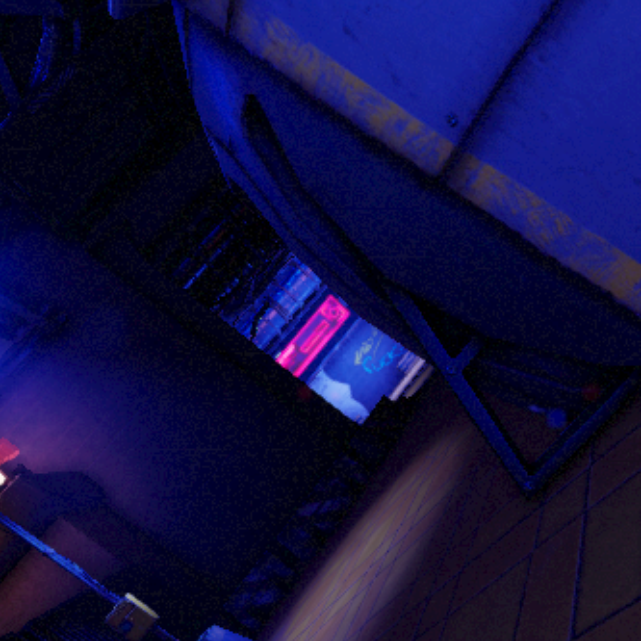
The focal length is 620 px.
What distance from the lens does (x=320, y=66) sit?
3.34 metres

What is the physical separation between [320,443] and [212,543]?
12.3 feet

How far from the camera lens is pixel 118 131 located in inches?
669

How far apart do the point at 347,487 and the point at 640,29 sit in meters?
12.7

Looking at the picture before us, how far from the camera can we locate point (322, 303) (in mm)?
38032

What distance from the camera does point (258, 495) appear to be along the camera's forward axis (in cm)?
1642

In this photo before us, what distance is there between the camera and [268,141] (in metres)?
4.26

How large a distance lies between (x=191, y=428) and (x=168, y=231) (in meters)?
7.23

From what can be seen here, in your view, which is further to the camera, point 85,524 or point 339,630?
point 85,524

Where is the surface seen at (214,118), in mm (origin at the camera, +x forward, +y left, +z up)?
(4712, 690, 1382)

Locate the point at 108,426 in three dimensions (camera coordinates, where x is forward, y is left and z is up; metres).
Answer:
(16.80, 5.29, -2.82)

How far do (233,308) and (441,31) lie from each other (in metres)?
27.6

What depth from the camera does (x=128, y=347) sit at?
1727 cm

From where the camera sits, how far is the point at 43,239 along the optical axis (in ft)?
58.7

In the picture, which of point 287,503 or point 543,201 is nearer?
point 543,201

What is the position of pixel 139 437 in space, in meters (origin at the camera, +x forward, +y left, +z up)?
(16.74, 4.55, -3.13)

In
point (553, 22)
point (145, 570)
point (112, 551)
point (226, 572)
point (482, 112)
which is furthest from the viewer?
point (226, 572)

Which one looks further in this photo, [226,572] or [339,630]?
[226,572]

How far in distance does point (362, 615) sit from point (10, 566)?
9994mm

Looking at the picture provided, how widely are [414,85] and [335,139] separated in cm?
64

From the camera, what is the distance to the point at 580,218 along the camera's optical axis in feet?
9.59

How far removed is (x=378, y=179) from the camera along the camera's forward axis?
11.5ft

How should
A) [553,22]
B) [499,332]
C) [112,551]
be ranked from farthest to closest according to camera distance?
[112,551] → [499,332] → [553,22]
